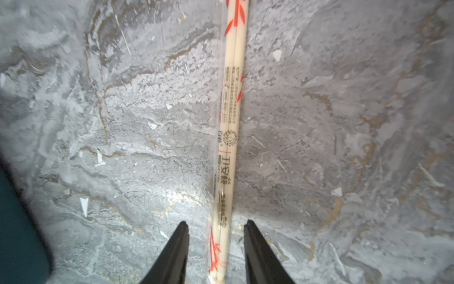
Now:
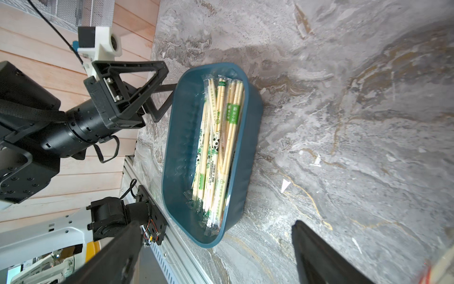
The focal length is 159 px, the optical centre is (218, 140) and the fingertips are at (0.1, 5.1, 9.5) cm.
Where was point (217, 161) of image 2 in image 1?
out of view
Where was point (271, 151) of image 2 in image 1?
[52, 167]
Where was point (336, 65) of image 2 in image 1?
[64, 17]
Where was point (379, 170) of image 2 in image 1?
[149, 144]
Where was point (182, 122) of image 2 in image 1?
out of view
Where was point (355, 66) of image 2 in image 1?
[82, 16]
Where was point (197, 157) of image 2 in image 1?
out of view
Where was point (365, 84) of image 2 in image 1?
[100, 39]
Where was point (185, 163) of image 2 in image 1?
out of view
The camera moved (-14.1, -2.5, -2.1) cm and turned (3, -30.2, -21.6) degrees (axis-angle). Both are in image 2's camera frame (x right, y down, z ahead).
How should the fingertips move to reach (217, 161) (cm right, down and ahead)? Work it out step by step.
In image 1: out of view, so can't triangulate
Estimated depth ≈ 25.7 cm
Right of the camera ≈ -0.1 cm
Down from the camera ≈ 3.2 cm
From the fingertips = (right, down, depth) - fingertips = (-0.1, 3.2, 25.7) - (0.1, 5.1, 9.5) = (-0.2, -1.9, 16.2) cm
Between the fingers? no
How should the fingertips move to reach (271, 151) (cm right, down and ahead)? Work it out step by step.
In image 1: (52, 167)
Lens distortion: small
With the camera's turn undone = (52, 167) rotated by (-3, 30.2, 21.6) degrees = (171, 134)
Shift in x = 171 - 271 = -100 px
Pixels from centre = 171 - 218 = -47 px
Depth = (focal length · move right - pixels from centre · move ahead) / shift = (159 · (-14.1) - (-47) · (-2.1)) / (-100) = (-2241.9 - 98.7) / (-100) = -2340.6 / (-100) = 23.4 cm
Right of the camera = (x - centre x) · depth / focal length = (271 - 218) · 23.4 / 159 = 7.8 cm
Down from the camera = (y - centre y) · depth / focal length = (151 - 140) · 23.4 / 159 = 1.6 cm
From the fingertips = (right, down, depth) - fingertips = (7.8, 1.6, 23.4) - (0.1, 5.1, 9.5) = (7.7, -3.5, 13.9) cm
Between the fingers? no
